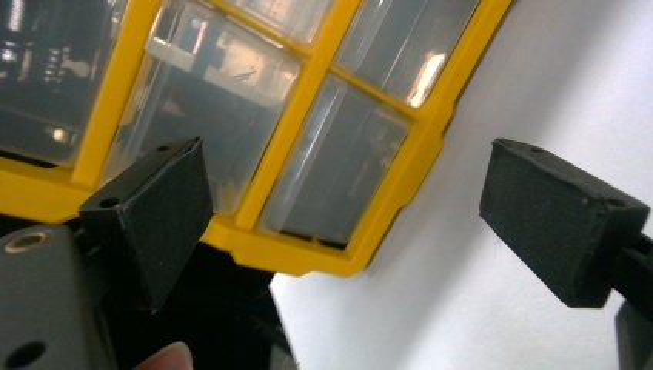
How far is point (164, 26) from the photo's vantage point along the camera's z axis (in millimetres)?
173

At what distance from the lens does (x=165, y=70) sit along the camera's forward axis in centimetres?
18.0

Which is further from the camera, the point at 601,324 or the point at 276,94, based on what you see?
the point at 276,94

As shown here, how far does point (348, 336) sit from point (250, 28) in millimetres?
236

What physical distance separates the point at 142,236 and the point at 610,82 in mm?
217

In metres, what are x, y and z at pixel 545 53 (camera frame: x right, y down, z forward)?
(0.136, -0.082, 0.205)

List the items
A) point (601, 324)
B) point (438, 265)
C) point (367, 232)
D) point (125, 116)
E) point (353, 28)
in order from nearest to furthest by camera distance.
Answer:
point (601, 324)
point (125, 116)
point (353, 28)
point (438, 265)
point (367, 232)

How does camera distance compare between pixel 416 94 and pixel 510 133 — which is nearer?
pixel 510 133

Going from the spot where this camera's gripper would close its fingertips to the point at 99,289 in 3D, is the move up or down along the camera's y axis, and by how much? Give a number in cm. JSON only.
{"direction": "down", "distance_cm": 2.5}

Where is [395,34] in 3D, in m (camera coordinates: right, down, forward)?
(0.045, -0.098, 0.217)

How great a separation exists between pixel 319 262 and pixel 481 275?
11.2 centimetres

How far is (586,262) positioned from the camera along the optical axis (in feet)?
0.223

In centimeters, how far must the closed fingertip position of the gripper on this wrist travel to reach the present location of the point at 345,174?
13.7

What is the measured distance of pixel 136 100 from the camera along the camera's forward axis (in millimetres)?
179

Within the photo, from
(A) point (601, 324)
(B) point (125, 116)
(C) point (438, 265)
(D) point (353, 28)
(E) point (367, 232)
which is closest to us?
(A) point (601, 324)

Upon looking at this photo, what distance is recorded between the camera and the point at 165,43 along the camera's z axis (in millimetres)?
175

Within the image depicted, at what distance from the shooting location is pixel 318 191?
0.241m

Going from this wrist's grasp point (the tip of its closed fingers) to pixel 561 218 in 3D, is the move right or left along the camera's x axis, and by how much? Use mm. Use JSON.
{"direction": "right", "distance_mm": 47}

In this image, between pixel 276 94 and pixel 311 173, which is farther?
pixel 311 173

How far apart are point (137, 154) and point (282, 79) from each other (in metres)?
0.094

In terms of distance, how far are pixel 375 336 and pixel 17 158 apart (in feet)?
0.814

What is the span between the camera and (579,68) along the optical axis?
0.604ft

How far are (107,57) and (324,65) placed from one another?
11.8 cm

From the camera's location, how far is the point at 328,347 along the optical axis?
0.289 metres

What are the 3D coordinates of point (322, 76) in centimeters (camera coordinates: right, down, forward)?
(-0.2, -6.7, 20.6)

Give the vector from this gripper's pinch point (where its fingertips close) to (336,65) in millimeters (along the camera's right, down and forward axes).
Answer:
(1, -69, 98)

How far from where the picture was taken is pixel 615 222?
63 mm
